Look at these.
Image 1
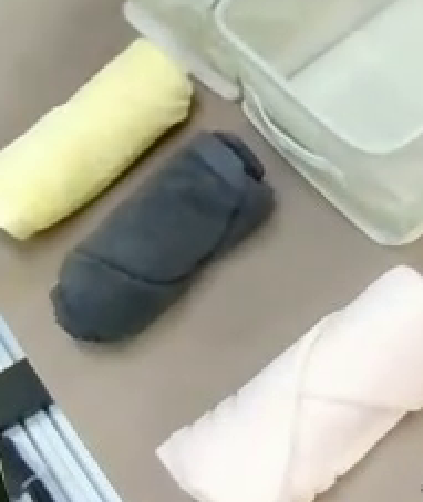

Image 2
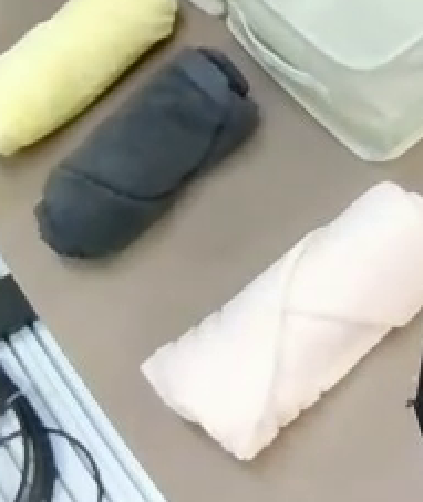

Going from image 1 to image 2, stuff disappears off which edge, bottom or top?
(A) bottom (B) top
B

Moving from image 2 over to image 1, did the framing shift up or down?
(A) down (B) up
B

